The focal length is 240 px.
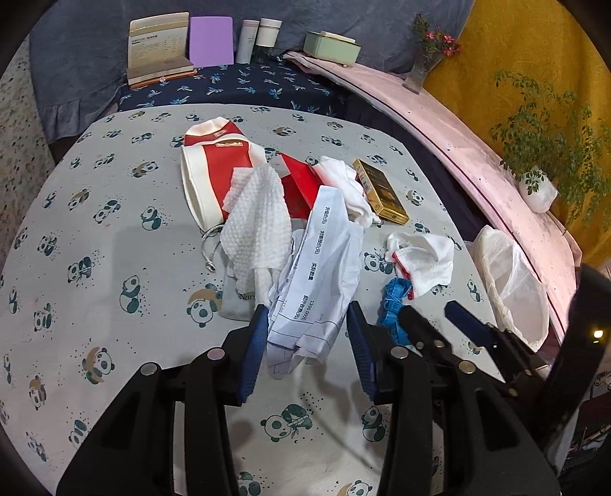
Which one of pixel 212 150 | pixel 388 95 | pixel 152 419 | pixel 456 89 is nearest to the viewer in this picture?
pixel 152 419

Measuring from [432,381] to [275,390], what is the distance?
12.4 cm

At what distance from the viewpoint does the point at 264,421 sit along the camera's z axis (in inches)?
5.24

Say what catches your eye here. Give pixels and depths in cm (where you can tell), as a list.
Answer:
- table (96, 229)
- red-and-white pouch (214, 168): 19.4 cm
- white textured wipe (256, 229)

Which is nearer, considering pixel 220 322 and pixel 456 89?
pixel 220 322

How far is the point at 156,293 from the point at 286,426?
14.6cm

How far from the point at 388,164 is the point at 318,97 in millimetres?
440

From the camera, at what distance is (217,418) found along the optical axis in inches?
1.87

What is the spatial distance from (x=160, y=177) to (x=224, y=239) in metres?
0.15

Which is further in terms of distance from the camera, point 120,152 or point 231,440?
point 120,152

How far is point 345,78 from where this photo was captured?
0.59 meters

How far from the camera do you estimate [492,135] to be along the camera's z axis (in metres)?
0.57

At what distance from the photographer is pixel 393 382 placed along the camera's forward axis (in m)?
0.07

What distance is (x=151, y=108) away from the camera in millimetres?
325

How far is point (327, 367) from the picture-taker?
16.8 centimetres

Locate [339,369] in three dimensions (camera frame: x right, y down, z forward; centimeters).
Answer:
(2.6, 9.8, 16.9)

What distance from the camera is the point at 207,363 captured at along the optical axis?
0.07 meters

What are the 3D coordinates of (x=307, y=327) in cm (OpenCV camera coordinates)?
(0.1, 4.5, 12.6)
